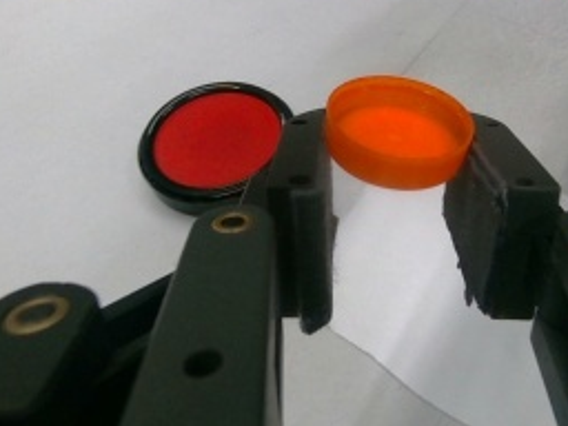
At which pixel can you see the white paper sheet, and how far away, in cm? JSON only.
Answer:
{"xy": [29, 98], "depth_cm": 26.1}

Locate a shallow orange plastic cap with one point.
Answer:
(398,132)

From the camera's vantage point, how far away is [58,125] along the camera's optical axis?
24.7 cm

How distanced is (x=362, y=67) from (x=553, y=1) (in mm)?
127

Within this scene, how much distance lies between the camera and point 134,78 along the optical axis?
0.259 m

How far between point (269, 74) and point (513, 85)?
0.124m

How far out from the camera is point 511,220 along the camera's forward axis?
0.078 meters

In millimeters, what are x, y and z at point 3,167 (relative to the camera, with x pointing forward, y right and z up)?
(236, -125, 21)

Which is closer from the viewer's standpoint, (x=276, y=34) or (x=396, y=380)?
(x=396, y=380)

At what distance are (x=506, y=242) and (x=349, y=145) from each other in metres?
0.036

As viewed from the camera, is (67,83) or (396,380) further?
(67,83)

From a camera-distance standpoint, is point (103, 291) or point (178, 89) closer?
point (103, 291)

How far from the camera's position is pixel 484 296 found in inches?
3.40

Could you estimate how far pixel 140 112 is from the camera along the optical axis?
0.246 m

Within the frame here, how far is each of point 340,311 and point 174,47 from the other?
17.8cm

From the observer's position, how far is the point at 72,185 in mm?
225

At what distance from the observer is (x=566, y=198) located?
0.607ft

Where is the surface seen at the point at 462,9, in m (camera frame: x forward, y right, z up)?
(0.261, 0.103, 0.117)

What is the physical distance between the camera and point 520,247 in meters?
0.080
